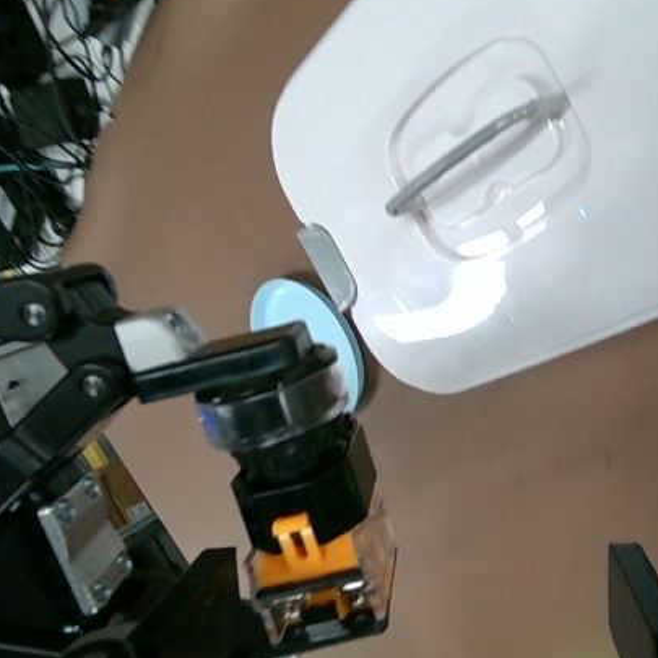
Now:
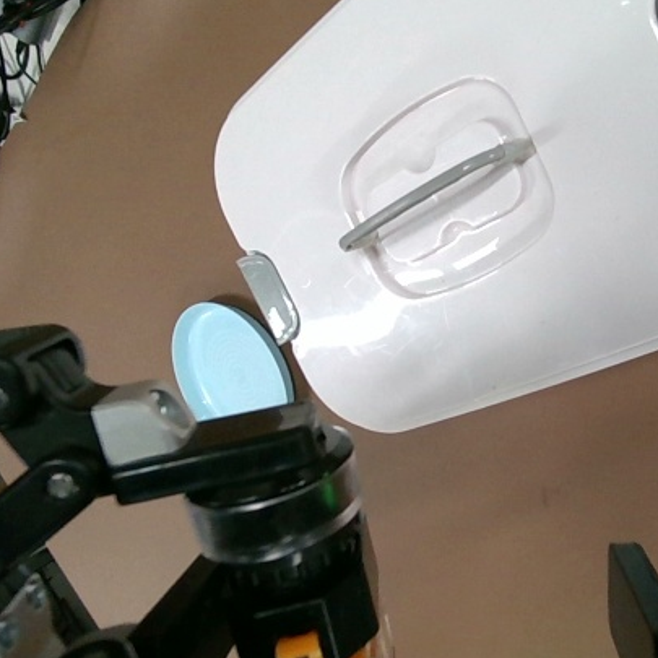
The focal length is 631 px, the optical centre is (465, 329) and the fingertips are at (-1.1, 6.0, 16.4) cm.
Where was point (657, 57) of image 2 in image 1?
out of view
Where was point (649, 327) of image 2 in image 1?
out of view
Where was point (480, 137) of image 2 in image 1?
[515, 94]
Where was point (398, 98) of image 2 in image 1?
[436, 63]
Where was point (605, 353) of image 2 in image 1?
[647, 305]
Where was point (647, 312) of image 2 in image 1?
out of view
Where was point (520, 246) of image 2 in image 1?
[560, 201]
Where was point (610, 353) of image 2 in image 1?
[652, 304]
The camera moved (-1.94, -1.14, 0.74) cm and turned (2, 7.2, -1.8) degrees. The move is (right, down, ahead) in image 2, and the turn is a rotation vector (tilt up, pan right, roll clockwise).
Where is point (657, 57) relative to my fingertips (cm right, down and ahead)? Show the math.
In image 1: out of view, so can't triangulate
Estimated depth ≈ 27.2 cm
Right of the camera = (x - centre x) · depth / focal length = (657 - 465) · 27.2 / 631 = 8.3 cm
Down from the camera = (y - centre y) · depth / focal length = (57 - 329) · 27.2 / 631 = -11.7 cm
Offset = (right, down, depth) - fingertips = (8.3, -11.7, 27.2) - (-1.1, 6.0, 16.4) = (9.4, -17.7, 10.8) cm
Is that point where the fingertips would close? no
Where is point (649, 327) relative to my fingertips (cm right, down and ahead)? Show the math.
In image 1: out of view, so can't triangulate
Estimated depth ≈ 31.6 cm
Right of the camera = (x - centre x) · depth / focal length = (649 - 465) · 31.6 / 631 = 9.2 cm
Down from the camera = (y - centre y) · depth / focal length = (327 - 329) · 31.6 / 631 = -0.1 cm
Offset = (right, down, depth) - fingertips = (9.2, -0.1, 31.6) - (-1.1, 6.0, 16.4) = (10.3, -6.1, 15.2) cm
Is that point where the fingertips would close? no
